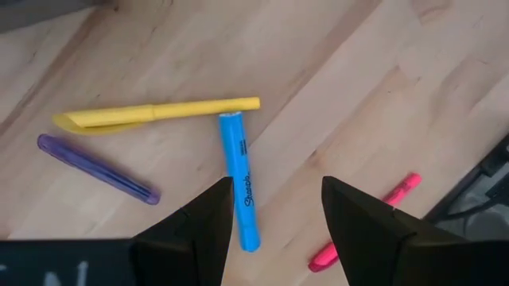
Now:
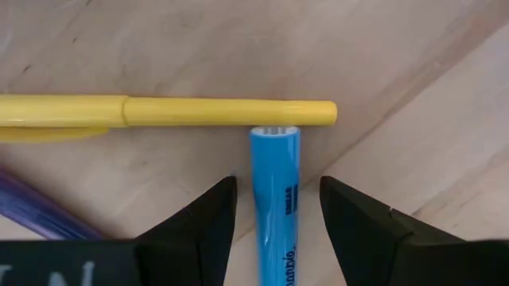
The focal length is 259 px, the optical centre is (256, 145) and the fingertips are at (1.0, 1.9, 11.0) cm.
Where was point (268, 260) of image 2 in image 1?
[235, 183]
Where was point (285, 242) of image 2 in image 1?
[243, 171]
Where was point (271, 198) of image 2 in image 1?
[233, 147]
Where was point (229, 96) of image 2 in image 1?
[205, 100]
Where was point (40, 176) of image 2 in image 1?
[106, 153]
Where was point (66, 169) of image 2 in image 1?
[120, 148]
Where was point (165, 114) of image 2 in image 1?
[173, 112]
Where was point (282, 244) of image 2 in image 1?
[242, 172]
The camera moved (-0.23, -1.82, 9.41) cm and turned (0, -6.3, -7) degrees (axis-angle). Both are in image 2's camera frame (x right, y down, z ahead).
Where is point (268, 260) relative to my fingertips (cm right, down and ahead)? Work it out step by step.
Same point in image 1: (235, 183)
Lens distortion: small
Corrected for the turn = (235, 183) rotated by (0, 6.3, 7) degrees = (259, 182)
Parallax in y = 182 - 260 = -78 px
Pixels from centre = 182 - 145 = 37 px
Depth = (focal length * move down - pixels from centre * move ahead) / parallax = (259 * (-1.82) - 37 * 9.41) / (-78) = (-471.38 - 348.17) / (-78) = -819.55 / (-78) = 10.5 cm
Right of the camera = (x - centre x) * depth / focal length = (268 - 256) * 10.5 / 259 = 0.5 cm
Down from the camera = (y - centre y) * depth / focal length = (260 - 145) * 10.5 / 259 = 4.7 cm
Offset = (right, down, depth) - fingertips = (0.5, 4.7, 10.5) - (1.0, 1.9, 11.0) = (-0.5, 2.8, -0.5) cm
Is that point where the fingertips would close? no
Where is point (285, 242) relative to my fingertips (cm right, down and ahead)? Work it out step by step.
Same point in image 1: (243, 171)
Lens distortion: small
Corrected for the turn = (243, 171) rotated by (0, 6.3, 7) degrees = (268, 171)
Parallax in y = 171 - 242 = -71 px
Pixels from centre = 171 - 145 = 26 px
Depth = (focal length * move down - pixels from centre * move ahead) / parallax = (259 * (-1.82) - 26 * 9.41) / (-71) = (-471.38 - 244.66) / (-71) = -716.04 / (-71) = 10.1 cm
Right of the camera = (x - centre x) * depth / focal length = (285 - 256) * 10.1 / 259 = 1.1 cm
Down from the camera = (y - centre y) * depth / focal length = (242 - 145) * 10.1 / 259 = 3.8 cm
Offset = (right, down, depth) - fingertips = (1.1, 3.8, 10.1) - (1.0, 1.9, 11.0) = (0.1, 1.9, -0.9) cm
Is that point where the fingertips would close? maybe
